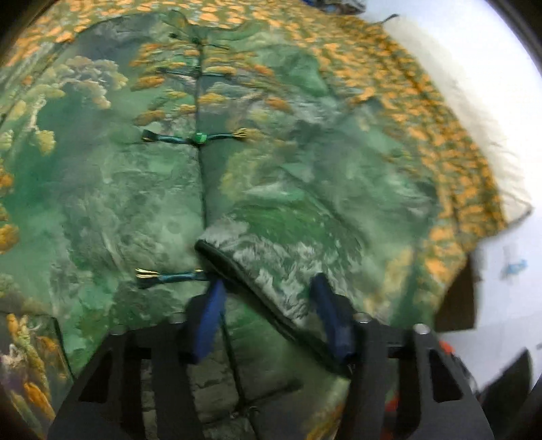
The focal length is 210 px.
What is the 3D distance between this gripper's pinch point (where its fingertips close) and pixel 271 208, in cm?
4.5

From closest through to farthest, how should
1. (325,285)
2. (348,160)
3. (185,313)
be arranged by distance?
1. (185,313)
2. (325,285)
3. (348,160)

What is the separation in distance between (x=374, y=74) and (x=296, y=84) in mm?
688

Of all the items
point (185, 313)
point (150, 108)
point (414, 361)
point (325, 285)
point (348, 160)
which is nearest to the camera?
point (414, 361)

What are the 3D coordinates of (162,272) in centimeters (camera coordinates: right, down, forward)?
(-5.6, 2.5, 9.7)

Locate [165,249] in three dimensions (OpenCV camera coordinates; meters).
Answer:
(-0.056, 0.013, 0.102)

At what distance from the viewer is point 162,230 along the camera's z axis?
0.344 feet

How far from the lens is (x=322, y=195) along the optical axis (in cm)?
16.4

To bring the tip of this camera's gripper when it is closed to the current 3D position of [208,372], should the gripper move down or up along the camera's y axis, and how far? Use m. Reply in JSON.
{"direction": "down", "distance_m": 0.044}

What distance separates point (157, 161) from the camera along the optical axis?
0.117m

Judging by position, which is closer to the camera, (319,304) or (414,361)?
(414,361)

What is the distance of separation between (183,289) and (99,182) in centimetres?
8.2

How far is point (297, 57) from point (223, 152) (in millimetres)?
249

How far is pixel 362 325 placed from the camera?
7.1 centimetres

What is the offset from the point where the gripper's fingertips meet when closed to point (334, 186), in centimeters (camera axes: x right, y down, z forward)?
(5.5, -6.7, 4.1)

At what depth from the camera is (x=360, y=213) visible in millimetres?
166

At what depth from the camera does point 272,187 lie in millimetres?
150

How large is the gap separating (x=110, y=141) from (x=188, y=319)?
124 mm

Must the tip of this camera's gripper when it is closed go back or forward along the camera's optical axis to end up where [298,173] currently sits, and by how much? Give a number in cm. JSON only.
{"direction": "forward", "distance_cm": 3.8}

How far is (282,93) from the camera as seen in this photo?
0.665 ft

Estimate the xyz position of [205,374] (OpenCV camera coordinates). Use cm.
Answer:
(-3.4, 8.0, 8.6)

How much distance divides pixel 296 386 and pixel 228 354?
53 millimetres

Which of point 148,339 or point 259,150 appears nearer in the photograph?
point 148,339

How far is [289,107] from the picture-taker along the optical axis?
0.652 ft

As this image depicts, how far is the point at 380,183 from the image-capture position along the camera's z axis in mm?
184

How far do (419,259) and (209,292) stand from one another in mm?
259

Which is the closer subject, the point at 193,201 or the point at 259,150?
the point at 193,201
